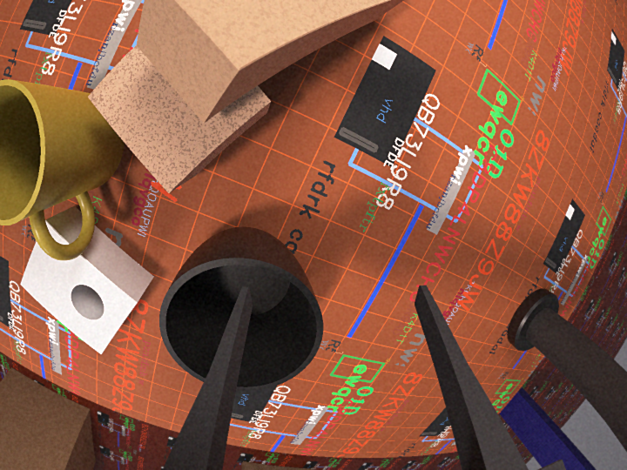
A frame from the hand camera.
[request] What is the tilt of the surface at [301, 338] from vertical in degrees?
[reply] 2
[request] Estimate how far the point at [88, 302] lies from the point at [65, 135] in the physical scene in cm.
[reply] 14.5
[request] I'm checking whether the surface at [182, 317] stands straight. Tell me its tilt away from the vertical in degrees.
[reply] 3
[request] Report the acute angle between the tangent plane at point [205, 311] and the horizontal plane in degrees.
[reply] 80
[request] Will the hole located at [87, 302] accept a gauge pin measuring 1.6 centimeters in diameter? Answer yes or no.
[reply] yes
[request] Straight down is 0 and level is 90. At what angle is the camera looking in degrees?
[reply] 21
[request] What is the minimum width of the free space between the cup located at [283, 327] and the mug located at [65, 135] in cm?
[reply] 6.7
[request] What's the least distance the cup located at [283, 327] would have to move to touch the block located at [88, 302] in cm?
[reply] 3.0
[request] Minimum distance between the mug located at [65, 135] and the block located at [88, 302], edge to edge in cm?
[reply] 0.5
